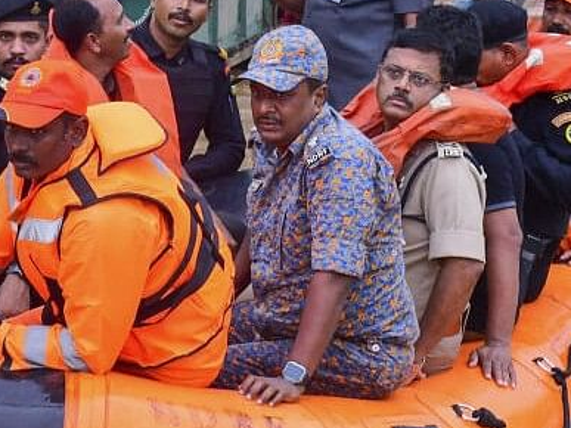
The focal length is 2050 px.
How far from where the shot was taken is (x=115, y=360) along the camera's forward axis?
556 cm

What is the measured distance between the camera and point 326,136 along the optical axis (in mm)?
5632

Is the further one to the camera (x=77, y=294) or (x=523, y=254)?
(x=523, y=254)

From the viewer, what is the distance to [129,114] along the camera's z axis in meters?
5.33

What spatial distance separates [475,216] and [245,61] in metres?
6.41

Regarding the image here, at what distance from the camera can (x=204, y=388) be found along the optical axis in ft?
18.8

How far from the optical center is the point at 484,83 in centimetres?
690

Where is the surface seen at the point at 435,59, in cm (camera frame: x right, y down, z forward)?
(46, -47, 619)

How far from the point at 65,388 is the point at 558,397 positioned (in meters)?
1.88

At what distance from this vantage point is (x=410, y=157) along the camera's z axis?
6.16 m

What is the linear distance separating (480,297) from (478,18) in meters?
0.92

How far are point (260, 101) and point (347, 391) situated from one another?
3.06ft

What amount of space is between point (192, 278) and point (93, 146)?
0.50m

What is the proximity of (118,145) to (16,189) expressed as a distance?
1.30 feet

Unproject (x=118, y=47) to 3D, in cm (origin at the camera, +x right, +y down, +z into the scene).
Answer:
(-55, -55, 679)

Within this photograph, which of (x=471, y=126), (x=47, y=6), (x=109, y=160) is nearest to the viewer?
(x=109, y=160)

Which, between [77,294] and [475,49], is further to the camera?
[475,49]

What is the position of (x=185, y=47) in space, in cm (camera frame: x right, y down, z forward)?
(-37, -61, 751)

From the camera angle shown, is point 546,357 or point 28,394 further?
point 546,357

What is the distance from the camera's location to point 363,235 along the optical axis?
5658 millimetres

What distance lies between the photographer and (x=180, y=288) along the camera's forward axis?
18.0ft

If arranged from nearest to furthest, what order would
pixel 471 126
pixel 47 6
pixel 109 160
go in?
1. pixel 109 160
2. pixel 471 126
3. pixel 47 6

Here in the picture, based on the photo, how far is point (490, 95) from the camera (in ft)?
22.6
